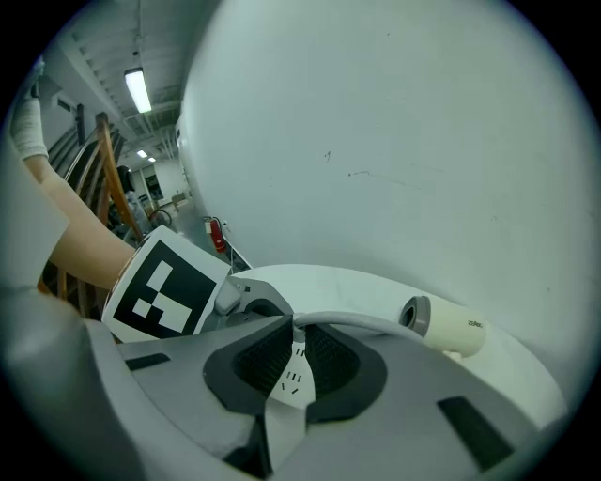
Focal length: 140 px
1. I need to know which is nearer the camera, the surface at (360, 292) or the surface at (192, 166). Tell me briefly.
The surface at (360, 292).
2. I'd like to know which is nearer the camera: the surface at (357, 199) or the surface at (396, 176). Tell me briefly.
Looks like the surface at (396, 176).
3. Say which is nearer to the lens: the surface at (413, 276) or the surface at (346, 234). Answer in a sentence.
That would be the surface at (413, 276).
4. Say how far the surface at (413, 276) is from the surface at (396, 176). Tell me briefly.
Roughly 20.0 cm in a straight line.
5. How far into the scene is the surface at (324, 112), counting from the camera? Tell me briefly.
23.2 cm.
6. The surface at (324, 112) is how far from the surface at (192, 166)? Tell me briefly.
Roughly 205.1 cm.
